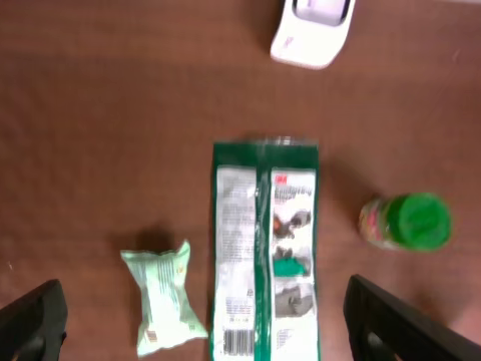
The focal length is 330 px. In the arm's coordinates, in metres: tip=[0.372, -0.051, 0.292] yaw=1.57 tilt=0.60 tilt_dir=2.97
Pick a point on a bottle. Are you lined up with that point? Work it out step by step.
Bottle: at (405, 221)
Where the gripper would land if it went straight down: (175, 241)
Error right in the image ≈ 0.257 m
Error up in the image ≈ 0.028 m
Image right, in the arm's axes = (cos(yaw), sin(yaw)) = (cos(1.57), sin(1.57)) = (0.001, 1.000)
Image up, in the arm's axes = (-sin(yaw), cos(yaw)) = (-1.000, 0.001)
Move = error right · image right + error up · image up = 0.257 · (0.001, 1.000) + 0.028 · (-1.000, 0.001) = (-0.028, 0.257) m
New position = tip + move = (0.372, -0.051) + (-0.028, 0.257) = (0.344, 0.206) m
Length of the move = √((-0.028)² + 0.257²) = 0.259 m
Lined up (within 0.02 m)? 0.259 ≥ 0.02, so no
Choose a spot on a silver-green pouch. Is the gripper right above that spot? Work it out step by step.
Silver-green pouch: at (171, 326)
Where the gripper would land if it went straight down: (175, 241)
Error right in the image ≈ -0.003 m
Error up in the image ≈ -0.092 m
Image right, in the arm's axes = (cos(yaw), sin(yaw)) = (cos(1.57), sin(1.57)) = (0.001, 1.000)
Image up, in the arm's axes = (-sin(yaw), cos(yaw)) = (-1.000, 0.001)
Move = error right · image right + error up · image up = -0.003 · (0.001, 1.000) + (-0.092) · (-1.000, 0.001) = (0.092, -0.003) m
New position = tip + move = (0.372, -0.051) + (0.092, -0.003) = (0.464, -0.054) m
Length of the move = √(0.092² + (-0.003)²) = 0.092 m
Lined up (within 0.02 m)? 0.092 ≥ 0.02, so no
